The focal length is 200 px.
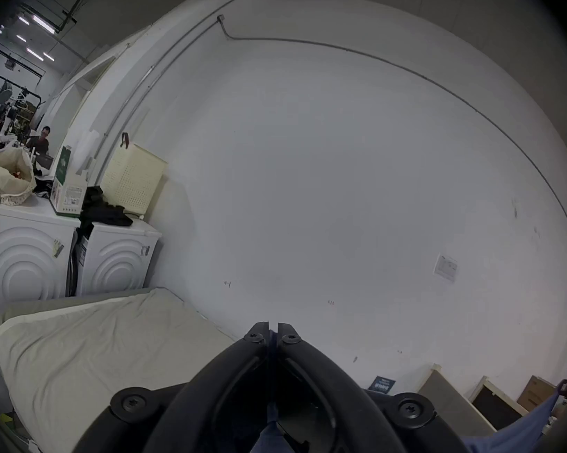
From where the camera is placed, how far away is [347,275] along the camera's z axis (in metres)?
1.117

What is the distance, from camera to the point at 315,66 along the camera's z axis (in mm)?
1373

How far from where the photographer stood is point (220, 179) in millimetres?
1342

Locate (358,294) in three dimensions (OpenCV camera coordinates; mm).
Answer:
(450, 403, 1089)

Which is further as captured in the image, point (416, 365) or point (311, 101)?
point (311, 101)

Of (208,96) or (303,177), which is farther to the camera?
(208,96)

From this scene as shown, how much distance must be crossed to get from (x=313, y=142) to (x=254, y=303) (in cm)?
113.8

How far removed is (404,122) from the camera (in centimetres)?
118.4

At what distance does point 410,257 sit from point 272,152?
1.134 m

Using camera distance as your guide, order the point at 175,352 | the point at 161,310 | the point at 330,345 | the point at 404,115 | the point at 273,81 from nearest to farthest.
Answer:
the point at 175,352, the point at 161,310, the point at 330,345, the point at 404,115, the point at 273,81

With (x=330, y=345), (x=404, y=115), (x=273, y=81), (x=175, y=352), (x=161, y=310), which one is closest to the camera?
(x=175, y=352)

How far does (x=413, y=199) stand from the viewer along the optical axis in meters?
1.109

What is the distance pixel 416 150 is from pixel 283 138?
95.9 cm

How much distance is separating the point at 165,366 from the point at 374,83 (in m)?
2.245

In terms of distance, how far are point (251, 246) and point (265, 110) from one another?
103.7cm

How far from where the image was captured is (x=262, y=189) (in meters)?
1.278

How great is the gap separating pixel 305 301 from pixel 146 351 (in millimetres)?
894

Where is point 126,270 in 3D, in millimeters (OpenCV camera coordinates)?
(-1010, 276, 993)

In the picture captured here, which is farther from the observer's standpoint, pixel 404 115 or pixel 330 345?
pixel 404 115

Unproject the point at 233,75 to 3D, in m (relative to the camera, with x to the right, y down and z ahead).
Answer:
(-0.456, -1.454, 1.510)

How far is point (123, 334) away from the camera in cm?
56.3

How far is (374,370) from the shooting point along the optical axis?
3.220ft

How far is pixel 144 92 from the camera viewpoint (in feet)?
4.099
